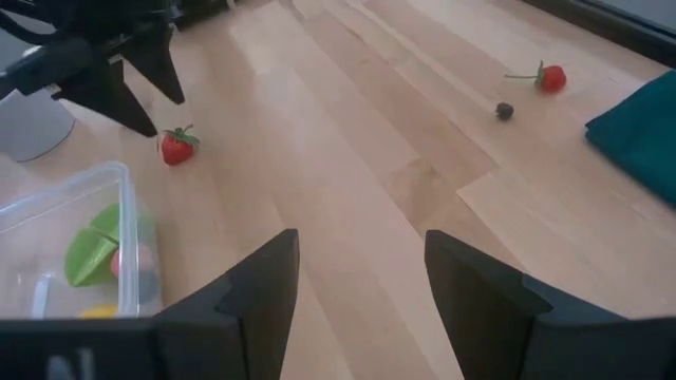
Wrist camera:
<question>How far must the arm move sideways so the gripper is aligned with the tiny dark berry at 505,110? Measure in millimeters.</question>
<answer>146 millimeters to the right.</answer>
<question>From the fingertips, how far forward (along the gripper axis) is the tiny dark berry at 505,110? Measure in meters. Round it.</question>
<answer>~0.23 meters.</answer>
